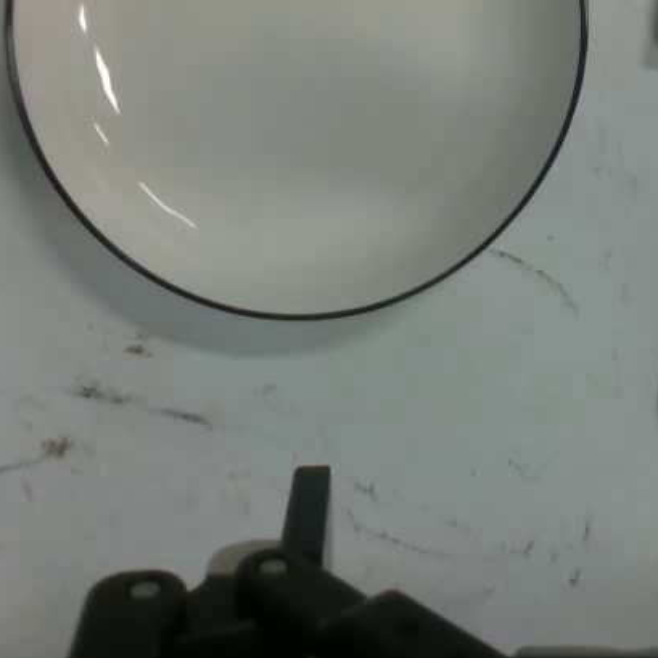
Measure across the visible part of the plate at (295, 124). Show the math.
Physical size ≈ 16.7 cm
Edge pixels: (26, 127), (567, 127)
Size in pixels = 567 − 26 = 541 px
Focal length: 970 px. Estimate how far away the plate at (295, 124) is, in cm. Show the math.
Distance from the camera = focal length × physical size ÷ size in pixels = 970 × 16.7 ÷ 541 = 29.9 cm
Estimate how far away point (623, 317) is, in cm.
33.5
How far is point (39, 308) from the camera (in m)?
0.33
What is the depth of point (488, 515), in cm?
33.7
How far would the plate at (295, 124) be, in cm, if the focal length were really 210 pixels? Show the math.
Distance from the camera = focal length × physical size ÷ size in pixels = 210 × 16.7 ÷ 541 = 6.5 cm
